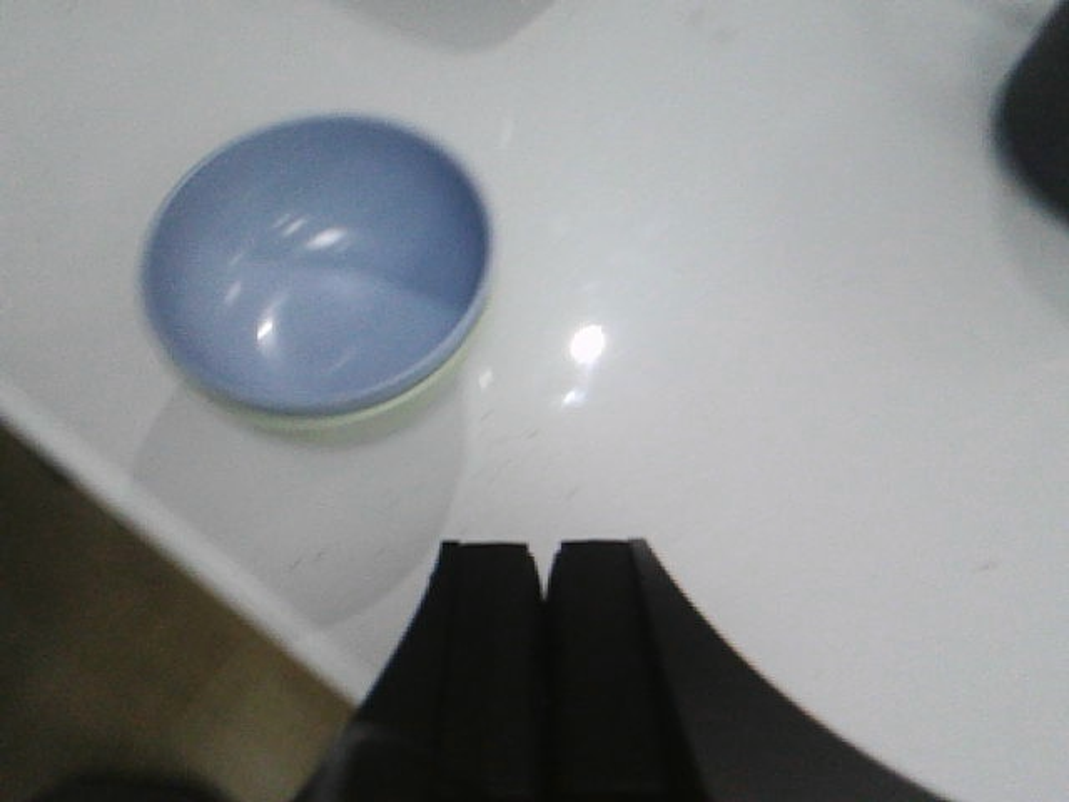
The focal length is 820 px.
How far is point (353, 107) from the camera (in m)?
0.464
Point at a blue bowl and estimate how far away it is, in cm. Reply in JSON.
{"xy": [313, 271], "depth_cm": 38.0}
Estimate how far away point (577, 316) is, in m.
0.400
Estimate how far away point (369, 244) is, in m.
0.383
